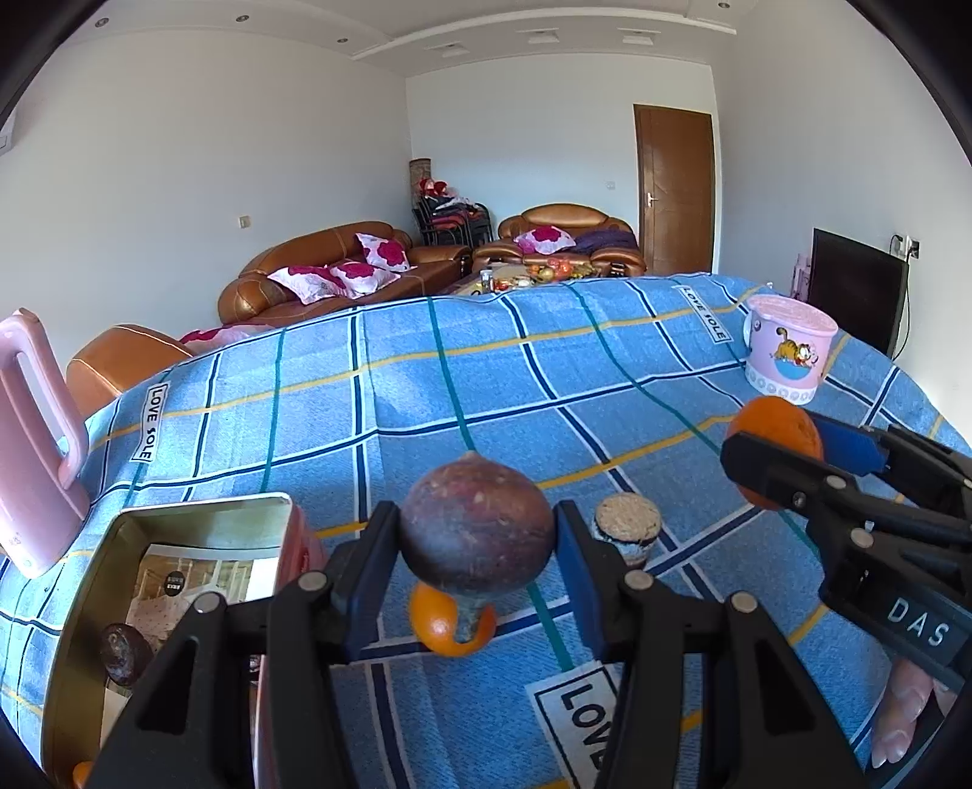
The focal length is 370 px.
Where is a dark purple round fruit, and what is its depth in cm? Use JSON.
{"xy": [477, 527], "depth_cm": 9.6}
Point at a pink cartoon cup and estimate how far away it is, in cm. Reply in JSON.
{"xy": [788, 335], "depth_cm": 23.6}
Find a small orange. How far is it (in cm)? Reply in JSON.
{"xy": [774, 420], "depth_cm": 10.3}
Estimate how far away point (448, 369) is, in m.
0.314
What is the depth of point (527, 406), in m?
0.287
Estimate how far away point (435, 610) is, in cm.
12.9
